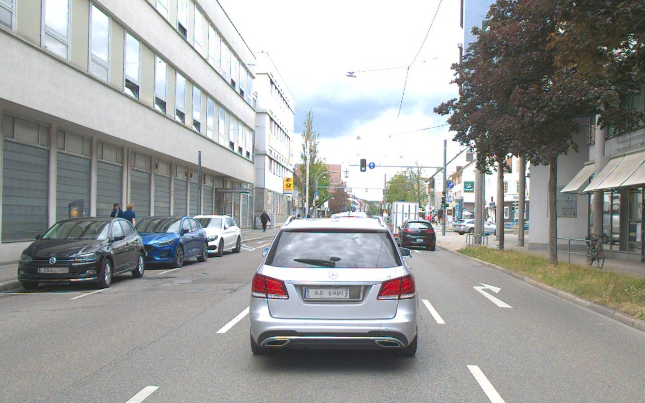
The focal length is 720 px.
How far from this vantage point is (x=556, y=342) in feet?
29.4

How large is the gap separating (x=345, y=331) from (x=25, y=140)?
17103 mm

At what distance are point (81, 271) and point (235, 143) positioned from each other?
3541 centimetres

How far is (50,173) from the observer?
22.6 m

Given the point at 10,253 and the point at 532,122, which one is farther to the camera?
the point at 532,122

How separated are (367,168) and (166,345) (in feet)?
172

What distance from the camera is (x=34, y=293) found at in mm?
14660

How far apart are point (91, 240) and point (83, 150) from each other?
10.6 m

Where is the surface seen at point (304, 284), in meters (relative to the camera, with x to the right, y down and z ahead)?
(-0.17, 0.76, 6.92)

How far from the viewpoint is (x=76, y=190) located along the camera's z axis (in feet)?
80.8

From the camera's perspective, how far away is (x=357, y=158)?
6064 centimetres

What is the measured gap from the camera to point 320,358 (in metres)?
7.22

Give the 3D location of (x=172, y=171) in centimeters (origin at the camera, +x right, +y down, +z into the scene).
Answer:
(-756, -144, 3661)

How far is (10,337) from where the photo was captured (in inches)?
367

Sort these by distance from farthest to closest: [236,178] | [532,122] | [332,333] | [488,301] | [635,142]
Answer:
[236,178] > [635,142] > [532,122] > [488,301] > [332,333]

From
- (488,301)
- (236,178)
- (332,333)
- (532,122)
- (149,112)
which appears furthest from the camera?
(236,178)

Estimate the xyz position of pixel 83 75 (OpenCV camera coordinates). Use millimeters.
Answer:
(-7348, -3693, 22666)

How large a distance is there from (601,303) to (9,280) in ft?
39.4

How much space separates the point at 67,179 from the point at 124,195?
18.4 ft

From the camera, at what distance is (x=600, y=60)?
1667cm

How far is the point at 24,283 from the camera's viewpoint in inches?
584

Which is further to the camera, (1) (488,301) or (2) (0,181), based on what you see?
(2) (0,181)

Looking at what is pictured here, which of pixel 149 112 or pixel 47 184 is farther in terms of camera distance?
pixel 149 112
